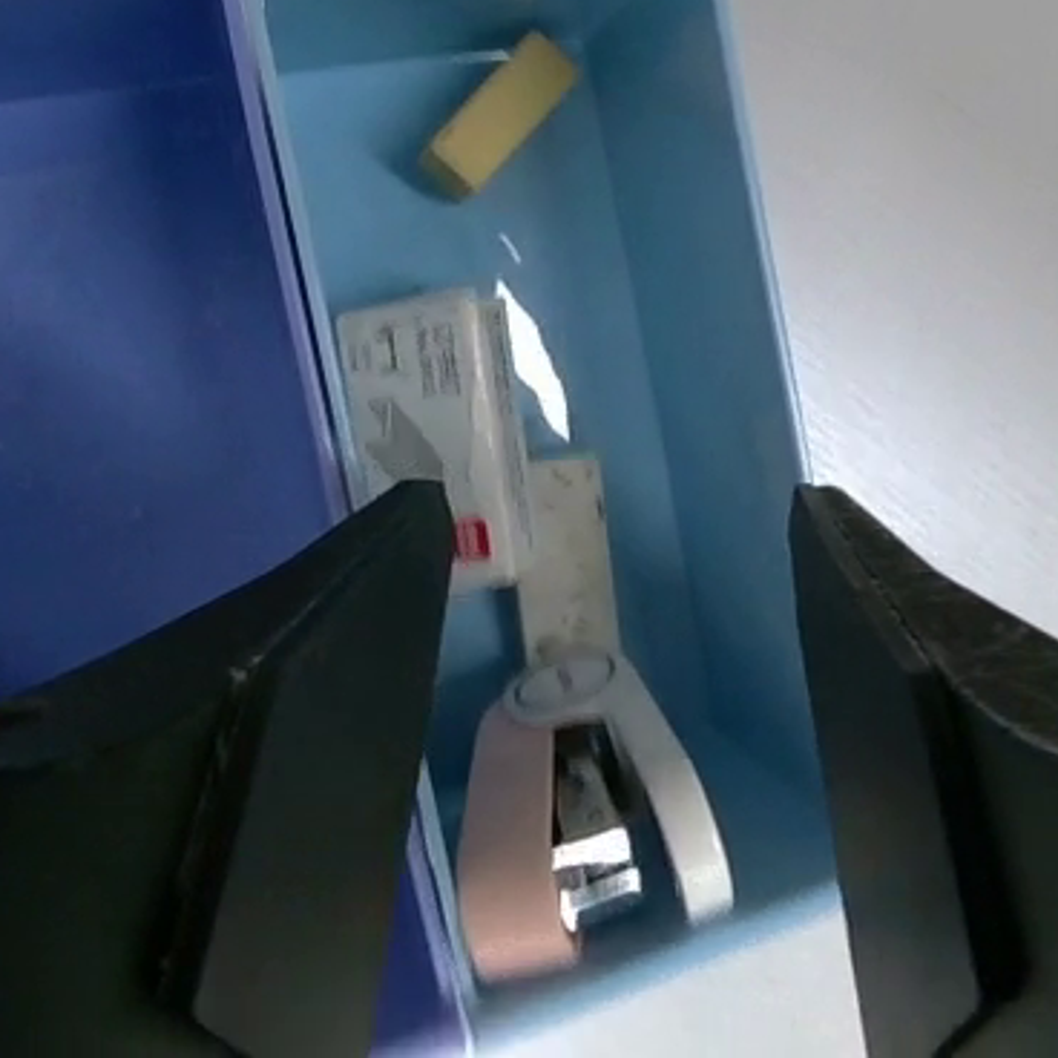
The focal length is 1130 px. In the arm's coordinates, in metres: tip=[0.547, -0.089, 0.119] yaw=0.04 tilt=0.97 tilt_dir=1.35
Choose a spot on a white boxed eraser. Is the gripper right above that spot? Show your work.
White boxed eraser: pixel (432, 403)
Going straight down, the gripper lands at: (508, 482)
Error right in the image ≈ -0.013 m
Error up in the image ≈ 0.015 m
Image right, in the arm's axes = (cos(yaw), sin(yaw)) = (cos(0.04), sin(0.04)) = (0.999, 0.040)
Image up, in the arm's axes = (-sin(yaw), cos(yaw)) = (-0.040, 0.999)
Move = error right * image right + error up * image up = -0.013 * (0.999, 0.040) + 0.015 * (-0.040, 0.999) = (-0.014, 0.014) m
Goal = tip + move = (0.547, -0.089) + (-0.014, 0.014) = (0.533, -0.075) m
Distance to move = sqrt((-0.014)^2 + 0.014^2) = 0.01980 m
Lined up (within 0.02 m)? 0.01980 < 0.02, so yes
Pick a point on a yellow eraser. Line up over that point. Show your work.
Yellow eraser: pixel (533, 79)
Going straight down, the gripper lands at: (508, 482)
Error right in the image ≈ 0.005 m
Error up in the image ≈ 0.078 m
Image right, in the arm's axes = (cos(yaw), sin(yaw)) = (cos(0.04), sin(0.04)) = (0.999, 0.040)
Image up, in the arm's axes = (-sin(yaw), cos(yaw)) = (-0.040, 0.999)
Move = error right * image right + error up * image up = 0.005 * (0.999, 0.040) + 0.078 * (-0.040, 0.999) = (0.002, 0.078) m
Goal = tip + move = (0.547, -0.089) + (0.002, 0.078) = (0.549, -0.011) m
Distance to move = sqrt(0.002^2 + 0.078^2) = 0.078 m
Lined up to begin with (within 0.02 m)? 0.078 >= 0.02, so no
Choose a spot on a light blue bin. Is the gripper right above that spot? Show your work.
Light blue bin: pixel (616, 237)
Going straight down, the gripper lands at: (508, 482)
Error right in the image ≈ 0.030 m
Error up in the image ≈ 0.052 m
Image right, in the arm's axes = (cos(yaw), sin(yaw)) = (cos(0.04), sin(0.04)) = (0.999, 0.040)
Image up, in the arm's axes = (-sin(yaw), cos(yaw)) = (-0.040, 0.999)
Move = error right * image right + error up * image up = 0.030 * (0.999, 0.040) + 0.052 * (-0.040, 0.999) = (0.028, 0.053) m
Goal = tip + move = (0.547, -0.089) + (0.028, 0.053) = (0.575, -0.036) m
Distance to move = sqrt(0.028^2 + 0.053^2) = 0.060 m
Lined up (within 0.02 m)? 0.060 >= 0.02, so no
